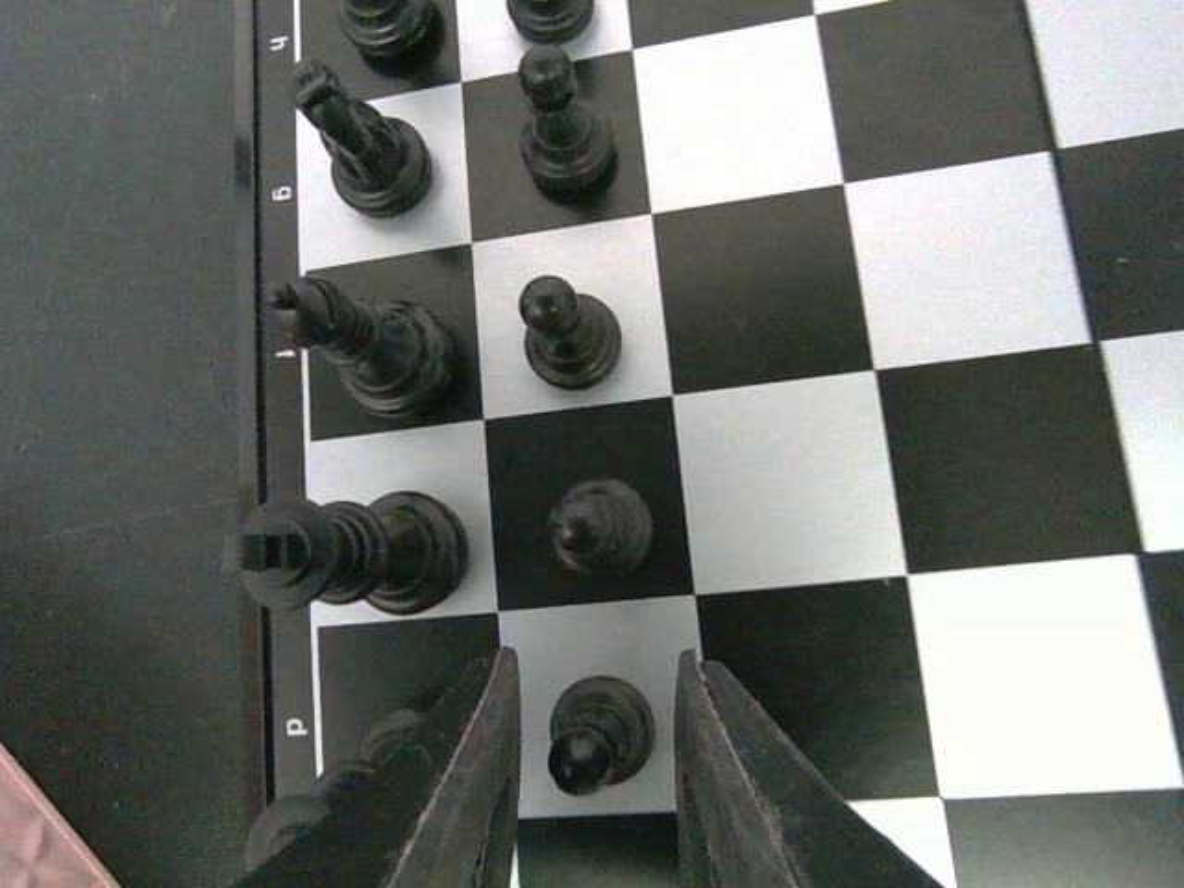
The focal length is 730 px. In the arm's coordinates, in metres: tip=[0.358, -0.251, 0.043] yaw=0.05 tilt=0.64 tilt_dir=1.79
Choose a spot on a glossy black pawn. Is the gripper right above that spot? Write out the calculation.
Glossy black pawn: pixel (596, 735)
Where the gripper would land: (614, 683)
Offset right in the image ≈ 0.003 m
Offset up in the image ≈ 0.000 m
Image right, in the arm's axes = (cos(yaw), sin(yaw)) = (cos(0.05), sin(0.05)) = (0.999, 0.050)
Image up, in the arm's axes = (-sin(yaw), cos(yaw)) = (-0.050, 0.999)
Move = offset right × image right + offset up × image up = 0.003 × (0.999, 0.050) + 0.000 × (-0.050, 0.999) = (0.003, 0.000) m
Goal = tip + move = (0.358, -0.251) + (0.003, 0.000) = (0.361, -0.251) m
Distance to move = √(0.003² + 0.000²) = 0.003 m
Lined up (within 0.02 m)? 0.003 < 0.02, so yes
